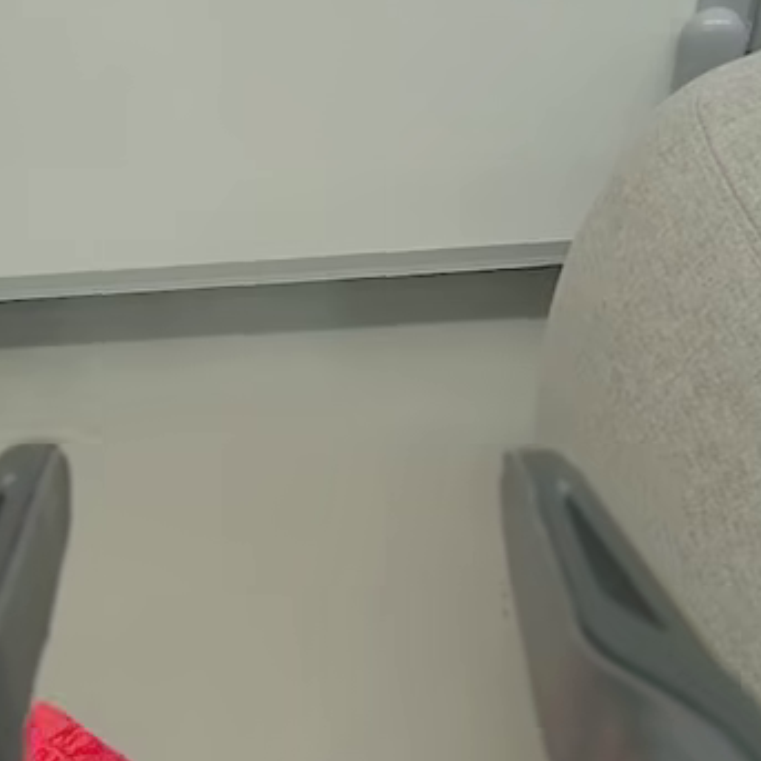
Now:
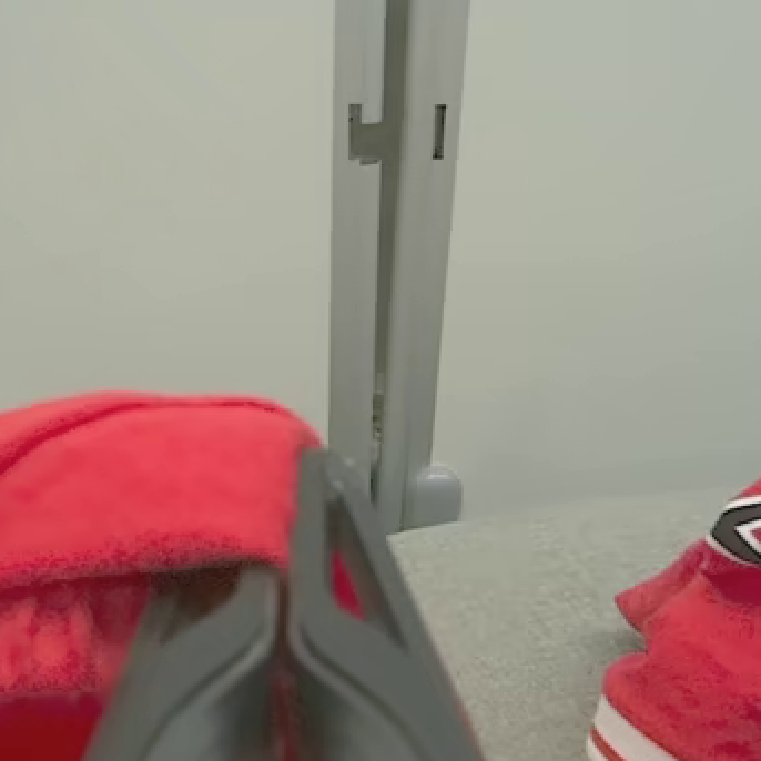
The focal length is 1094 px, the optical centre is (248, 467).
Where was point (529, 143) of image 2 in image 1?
out of view
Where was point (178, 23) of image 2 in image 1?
out of view
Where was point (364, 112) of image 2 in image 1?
out of view
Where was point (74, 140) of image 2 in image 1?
out of view
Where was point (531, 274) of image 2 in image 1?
out of view
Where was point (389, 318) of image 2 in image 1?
out of view
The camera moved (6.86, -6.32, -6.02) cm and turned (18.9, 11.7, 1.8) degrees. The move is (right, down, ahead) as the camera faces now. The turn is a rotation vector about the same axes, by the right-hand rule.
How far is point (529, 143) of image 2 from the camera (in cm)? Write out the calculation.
In image 1: out of view, so can't triangulate
Depth by eye ~ 72.9 cm
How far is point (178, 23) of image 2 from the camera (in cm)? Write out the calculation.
In image 1: out of view, so can't triangulate
Depth by eye ~ 66.9 cm
